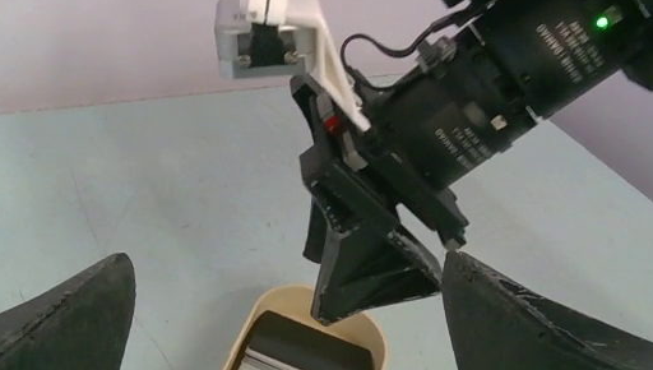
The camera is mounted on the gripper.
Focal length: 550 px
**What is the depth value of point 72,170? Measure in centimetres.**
50.3

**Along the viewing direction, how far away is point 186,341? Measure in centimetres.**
40.3

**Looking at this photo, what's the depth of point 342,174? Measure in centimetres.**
23.0

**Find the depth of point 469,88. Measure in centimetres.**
24.3

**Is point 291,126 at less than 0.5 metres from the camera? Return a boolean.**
false

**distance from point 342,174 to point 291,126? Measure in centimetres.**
43.2

